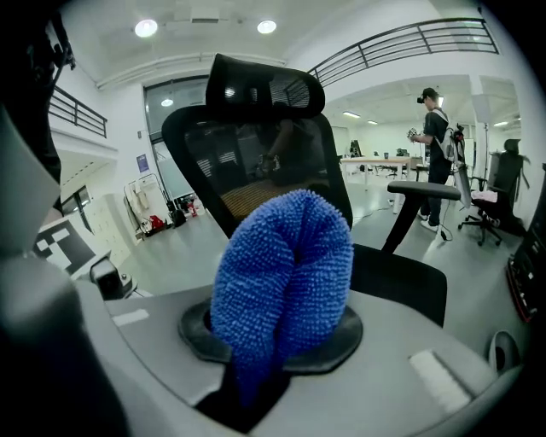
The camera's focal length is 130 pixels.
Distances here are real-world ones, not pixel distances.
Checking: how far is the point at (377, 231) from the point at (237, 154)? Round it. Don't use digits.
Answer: one hundred sixty-nine centimetres
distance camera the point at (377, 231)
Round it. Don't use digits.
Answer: one hundred twenty-eight centimetres
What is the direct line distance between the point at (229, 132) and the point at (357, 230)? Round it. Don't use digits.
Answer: one hundred sixty-eight centimetres
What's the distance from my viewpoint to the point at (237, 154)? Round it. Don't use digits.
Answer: twenty-six centimetres
